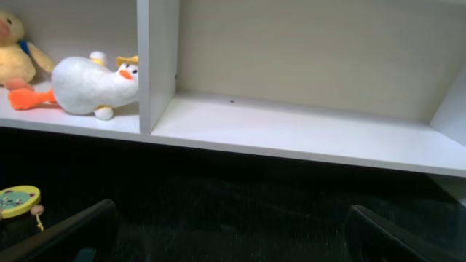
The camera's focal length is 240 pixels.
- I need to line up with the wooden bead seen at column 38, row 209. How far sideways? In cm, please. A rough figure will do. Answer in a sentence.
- To be in line with the wooden bead seen at column 38, row 209, the fingertips should slide 23 cm to the left.
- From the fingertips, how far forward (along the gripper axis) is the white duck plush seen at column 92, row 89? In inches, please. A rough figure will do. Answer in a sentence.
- Along where the gripper points, the separation between its tips and the white duck plush seen at column 92, row 89 is 8 in.
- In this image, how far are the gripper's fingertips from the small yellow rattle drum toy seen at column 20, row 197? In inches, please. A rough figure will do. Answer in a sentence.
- The small yellow rattle drum toy seen at column 20, row 197 sits 13 in from the gripper's fingertips.
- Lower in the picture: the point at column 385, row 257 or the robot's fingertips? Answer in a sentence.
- The point at column 385, row 257 is lower in the picture.
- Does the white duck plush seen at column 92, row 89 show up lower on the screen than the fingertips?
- No.
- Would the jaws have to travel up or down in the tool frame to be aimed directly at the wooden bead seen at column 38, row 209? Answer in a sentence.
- In the end effector's frame, pointing straight at the wooden bead seen at column 38, row 209 requires the gripper to move down.
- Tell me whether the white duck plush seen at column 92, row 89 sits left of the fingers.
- yes
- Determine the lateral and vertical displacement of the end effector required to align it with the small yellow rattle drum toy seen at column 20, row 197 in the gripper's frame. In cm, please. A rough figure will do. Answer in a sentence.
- To line the gripper up with the small yellow rattle drum toy seen at column 20, row 197 in its own frame, it should move 26 cm to the left and 13 cm down.
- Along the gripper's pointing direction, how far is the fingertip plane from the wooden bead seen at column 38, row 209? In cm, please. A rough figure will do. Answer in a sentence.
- Along the tool axis, the wooden bead seen at column 38, row 209 sits beyond the tool tip by 13 cm.
